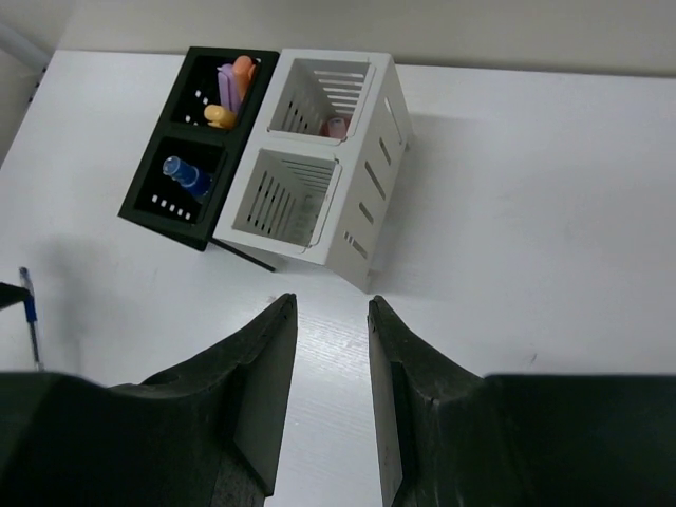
Measure the black container at [155, 203] for me, longest side.
(A) 290 millimeters (B) 191 millimeters
Answer: B
Could you tell me the width of the white slatted box at [308, 198]?
(A) 22 millimeters (B) 42 millimeters (C) 147 millimeters (D) 79 millimeters
Answer: C
What is the distance between the camera and the orange marker at [243, 66]?
(A) 68 millimeters (B) 379 millimeters (C) 214 millimeters (D) 121 millimeters
Answer: B
How far from the black container at [155, 203] is the white slatted box at [308, 198]?
(A) 255 millimeters (B) 154 millimeters
Answer: B
